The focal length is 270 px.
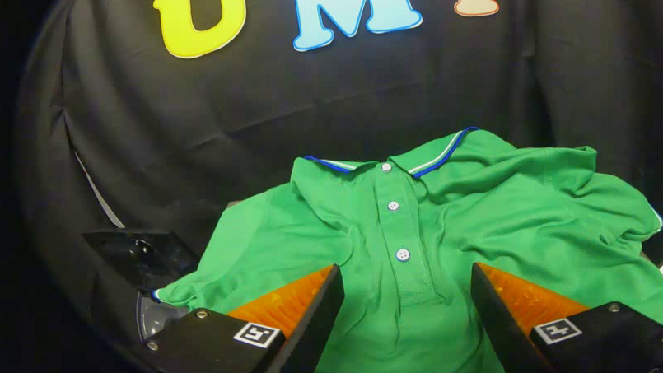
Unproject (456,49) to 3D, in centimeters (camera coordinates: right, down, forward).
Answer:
(32.6, -43.7, 59.6)

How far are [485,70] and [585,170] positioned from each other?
2.159ft

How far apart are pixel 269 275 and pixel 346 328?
0.074 m

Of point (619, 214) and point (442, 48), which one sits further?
point (442, 48)

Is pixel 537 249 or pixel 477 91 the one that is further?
pixel 477 91

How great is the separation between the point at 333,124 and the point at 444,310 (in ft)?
2.180

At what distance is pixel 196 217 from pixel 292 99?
55.5 cm

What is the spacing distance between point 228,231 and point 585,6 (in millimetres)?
955

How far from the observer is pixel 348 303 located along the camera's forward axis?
159 millimetres

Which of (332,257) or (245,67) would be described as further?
(245,67)

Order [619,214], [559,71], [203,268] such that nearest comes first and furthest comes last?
[619,214] → [203,268] → [559,71]

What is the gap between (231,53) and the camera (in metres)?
0.627

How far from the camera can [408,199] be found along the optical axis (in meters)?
0.202

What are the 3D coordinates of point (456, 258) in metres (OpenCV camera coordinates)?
(0.078, 0.056, 0.158)

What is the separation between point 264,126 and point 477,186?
66.1 centimetres

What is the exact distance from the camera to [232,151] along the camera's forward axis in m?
0.768

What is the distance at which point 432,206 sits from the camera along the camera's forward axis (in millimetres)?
195

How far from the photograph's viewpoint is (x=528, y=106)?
0.663 m

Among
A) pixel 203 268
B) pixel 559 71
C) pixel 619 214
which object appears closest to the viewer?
pixel 619 214

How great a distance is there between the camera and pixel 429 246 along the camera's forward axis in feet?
0.561

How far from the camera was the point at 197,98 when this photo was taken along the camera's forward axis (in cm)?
68.0

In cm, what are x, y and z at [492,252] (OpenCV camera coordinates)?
(9.9, 5.2, 14.6)

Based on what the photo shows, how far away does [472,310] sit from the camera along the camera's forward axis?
0.125m
